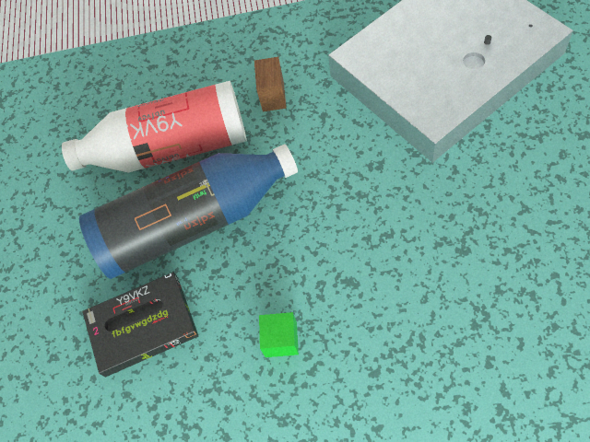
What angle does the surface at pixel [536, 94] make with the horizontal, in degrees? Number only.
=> 0
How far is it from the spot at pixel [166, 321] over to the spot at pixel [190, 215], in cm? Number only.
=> 9.9
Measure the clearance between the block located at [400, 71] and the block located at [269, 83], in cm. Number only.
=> 5.1
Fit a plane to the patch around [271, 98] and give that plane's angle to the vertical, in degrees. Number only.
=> 0
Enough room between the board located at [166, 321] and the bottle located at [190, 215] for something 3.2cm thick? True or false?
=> False
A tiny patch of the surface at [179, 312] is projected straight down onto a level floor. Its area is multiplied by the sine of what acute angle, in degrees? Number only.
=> 90
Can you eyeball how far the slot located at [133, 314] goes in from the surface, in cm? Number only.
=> 0.7
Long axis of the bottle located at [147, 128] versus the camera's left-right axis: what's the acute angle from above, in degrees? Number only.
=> 13
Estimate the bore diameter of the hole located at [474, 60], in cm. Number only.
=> 2.2
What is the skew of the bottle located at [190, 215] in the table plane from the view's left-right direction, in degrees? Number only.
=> 25
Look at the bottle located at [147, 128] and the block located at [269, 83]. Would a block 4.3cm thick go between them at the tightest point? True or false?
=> False
